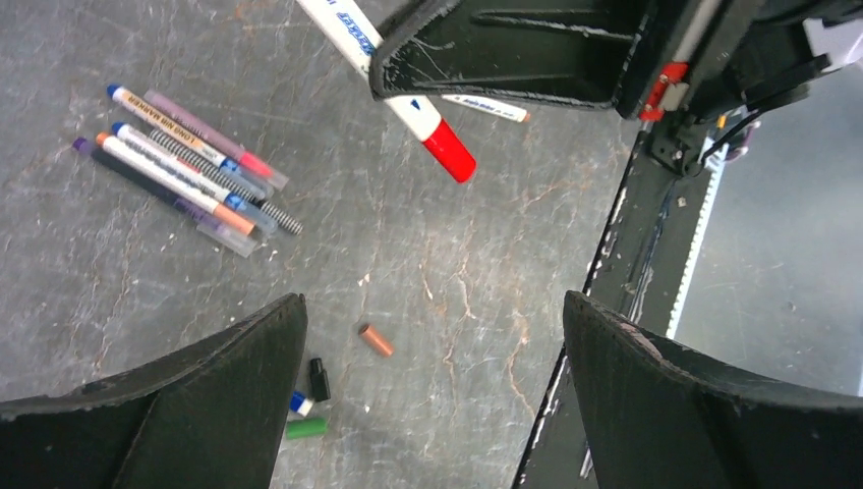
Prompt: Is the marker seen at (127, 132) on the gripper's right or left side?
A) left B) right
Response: A) left

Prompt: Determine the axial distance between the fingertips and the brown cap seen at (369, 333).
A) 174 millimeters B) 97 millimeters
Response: B) 97 millimeters

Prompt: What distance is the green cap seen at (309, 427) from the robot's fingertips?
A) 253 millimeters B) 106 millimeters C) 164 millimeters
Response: A) 253 millimeters

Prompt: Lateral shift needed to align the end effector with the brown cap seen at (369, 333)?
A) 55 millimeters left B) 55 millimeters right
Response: A) 55 millimeters left

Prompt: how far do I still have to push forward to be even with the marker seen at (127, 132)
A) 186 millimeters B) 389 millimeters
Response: A) 186 millimeters

